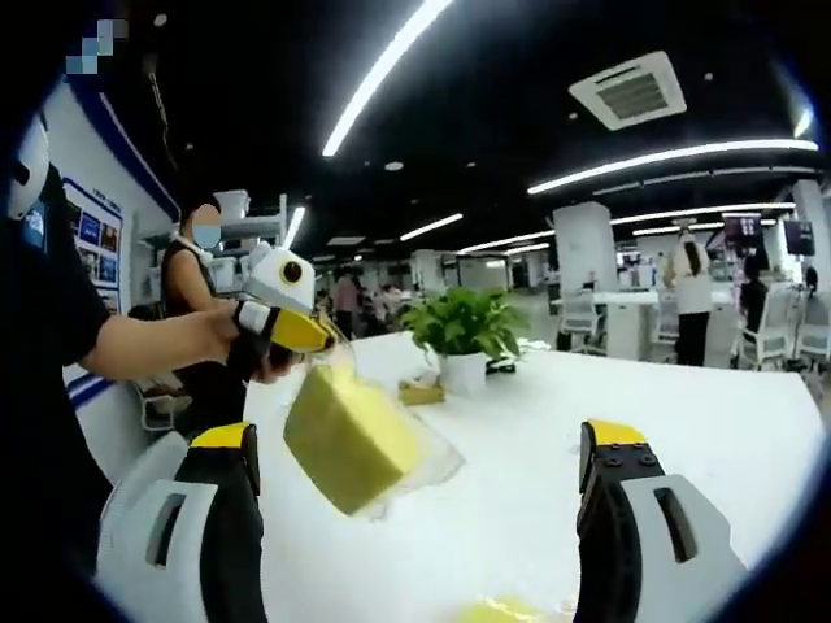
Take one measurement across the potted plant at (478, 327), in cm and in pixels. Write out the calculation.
True size ≈ 24.8 cm
Edges: (438, 354), (511, 306)
Size in pixels = √((511 − 438)² + (354 − 306)²) = 87 px
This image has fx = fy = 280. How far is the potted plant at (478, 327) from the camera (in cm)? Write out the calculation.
Distance from the camera = focal length × true size ÷ size in pixels = 280 × 24.8 ÷ 87 = 79.8 cm
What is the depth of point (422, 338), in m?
0.814
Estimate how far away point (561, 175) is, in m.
3.212
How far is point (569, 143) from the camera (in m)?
2.466
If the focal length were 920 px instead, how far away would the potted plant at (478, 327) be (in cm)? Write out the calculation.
Distance from the camera = focal length × true size ÷ size in pixels = 920 × 24.8 ÷ 87 = 262.3 cm
